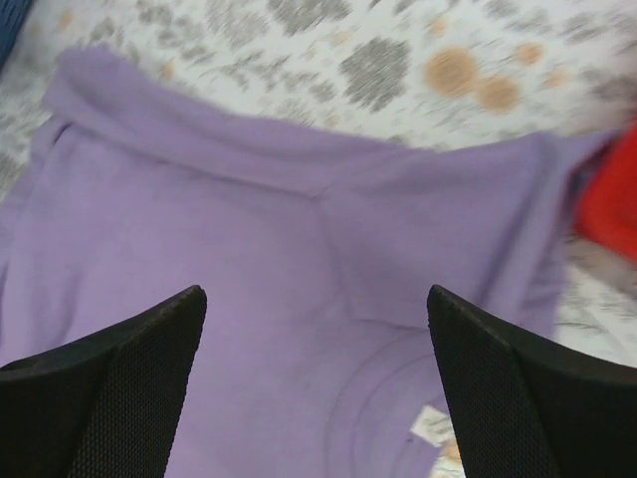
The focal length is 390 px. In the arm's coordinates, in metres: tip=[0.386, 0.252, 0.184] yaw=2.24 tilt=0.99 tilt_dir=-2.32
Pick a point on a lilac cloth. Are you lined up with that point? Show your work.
Lilac cloth: at (317, 238)
Spot straight below the gripper: (365, 288)
Offset right in the picture ≈ -0.039 m
Offset up in the picture ≈ 0.041 m
Picture right, in the arm's axes = (cos(yaw), sin(yaw)) = (cos(2.24), sin(2.24)) = (-0.620, 0.784)
Picture up, in the arm's axes = (-sin(yaw), cos(yaw)) = (-0.784, -0.620)
Move = offset right × picture right + offset up × picture up = -0.039 × (-0.620, 0.784) + 0.041 × (-0.784, -0.620) = (-0.008, -0.056) m
Goal = tip + move = (0.386, 0.252) + (-0.008, -0.056) = (0.378, 0.196) m
Length of the move = √((-0.008)² + (-0.056)²) = 0.057 m
Lined up (within 0.02 m)? 0.057 ≥ 0.02, so no
